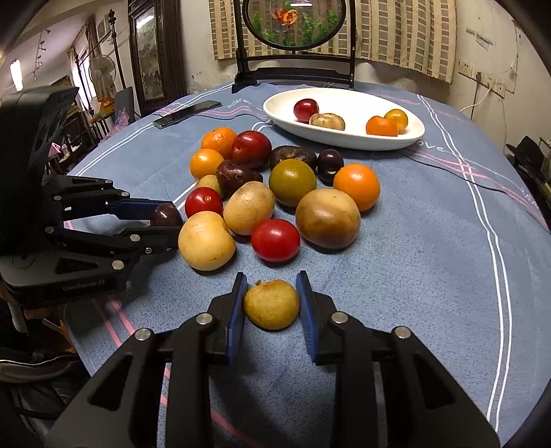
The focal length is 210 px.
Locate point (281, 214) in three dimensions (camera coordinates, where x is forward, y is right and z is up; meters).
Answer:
(0.168, 0.007, 0.008)

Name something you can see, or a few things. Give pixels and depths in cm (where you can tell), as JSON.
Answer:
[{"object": "black cable", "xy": [470, 181]}, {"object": "small yellow fruit", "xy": [271, 304], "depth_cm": 9.6}]

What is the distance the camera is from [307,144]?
0.804ft

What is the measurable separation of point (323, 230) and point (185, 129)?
33.3 cm

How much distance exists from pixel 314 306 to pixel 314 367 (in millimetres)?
37

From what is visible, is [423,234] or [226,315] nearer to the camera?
[226,315]

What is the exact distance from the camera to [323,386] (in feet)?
0.258

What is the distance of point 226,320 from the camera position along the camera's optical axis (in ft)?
0.251

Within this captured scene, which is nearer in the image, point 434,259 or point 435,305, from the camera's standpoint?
point 435,305

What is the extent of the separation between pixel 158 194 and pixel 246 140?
0.110 m

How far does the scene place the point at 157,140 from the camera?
1.054 ft

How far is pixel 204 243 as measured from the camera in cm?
11.8

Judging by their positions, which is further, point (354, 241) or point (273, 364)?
point (354, 241)

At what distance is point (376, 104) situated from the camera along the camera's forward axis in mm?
324

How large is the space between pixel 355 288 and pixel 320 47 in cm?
112.0

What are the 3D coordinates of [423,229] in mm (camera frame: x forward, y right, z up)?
(143, 125, -4)

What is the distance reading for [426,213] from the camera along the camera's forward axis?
0.510ft

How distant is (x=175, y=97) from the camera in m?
1.319
